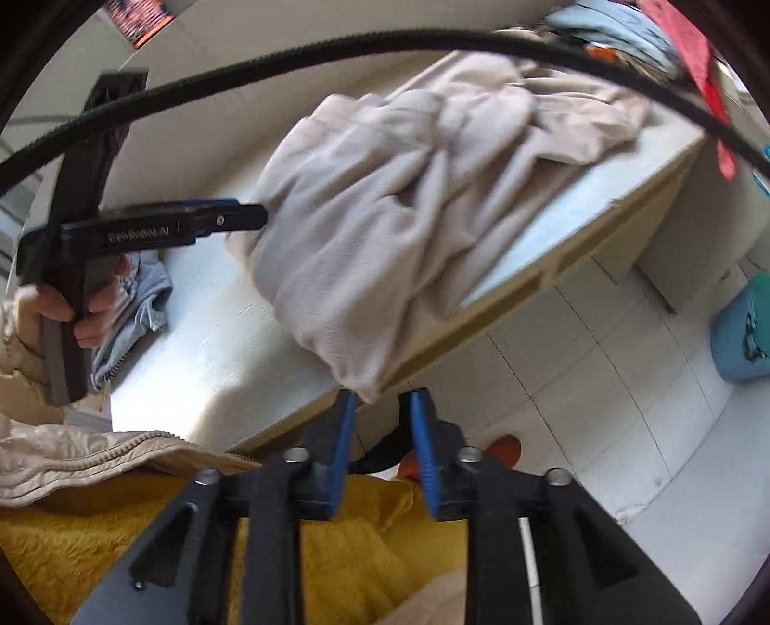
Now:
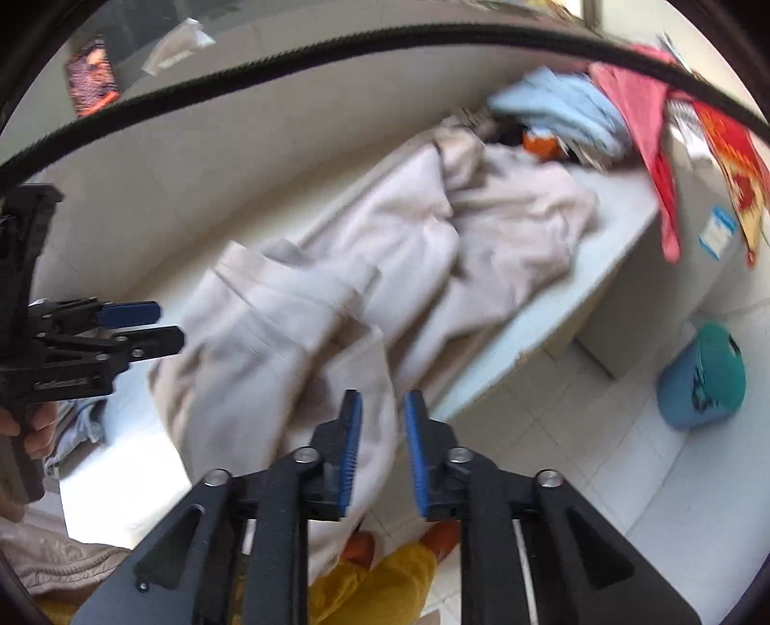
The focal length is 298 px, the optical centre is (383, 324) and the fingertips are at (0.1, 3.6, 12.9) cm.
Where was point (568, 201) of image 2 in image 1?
[627, 95]
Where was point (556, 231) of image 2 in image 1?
[619, 111]
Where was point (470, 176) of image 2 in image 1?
[539, 67]
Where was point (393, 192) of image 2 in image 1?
[470, 65]
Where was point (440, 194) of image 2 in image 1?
[514, 72]
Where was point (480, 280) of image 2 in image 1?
[557, 132]
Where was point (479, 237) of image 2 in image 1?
[551, 106]
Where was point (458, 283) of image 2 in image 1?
[538, 130]
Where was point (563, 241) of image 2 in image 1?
[627, 119]
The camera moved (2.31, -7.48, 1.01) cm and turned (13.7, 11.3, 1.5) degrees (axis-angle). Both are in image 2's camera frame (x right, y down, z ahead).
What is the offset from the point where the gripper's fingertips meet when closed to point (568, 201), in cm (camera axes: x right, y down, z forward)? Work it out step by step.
Same point in image 1: (627, 95)
Lens distortion: too large to triangulate
Depth by eye ≈ 23.6 cm
Right of the camera ≈ 18.5 cm
Down from the camera ≈ -12.2 cm
From the fingertips = (right, down, depth) − fingertips = (18.5, -12.2, 23.6) − (0.1, 3.6, 12.9) = (18.4, -15.8, 10.7) cm
If I closed now, would that point be between the fingertips? no
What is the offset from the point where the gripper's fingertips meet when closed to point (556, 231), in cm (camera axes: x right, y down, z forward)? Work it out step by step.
Same point in image 1: (619, 111)
Lens distortion: too large to triangulate
Depth by eye ≈ 22.4 cm
Right of the camera ≈ 15.5 cm
Down from the camera ≈ -8.3 cm
From the fingertips = (right, down, depth) − fingertips = (15.5, -8.3, 22.4) − (0.1, 3.6, 12.9) = (15.4, -11.9, 9.5) cm
If I closed now, would that point be between the fingertips? no
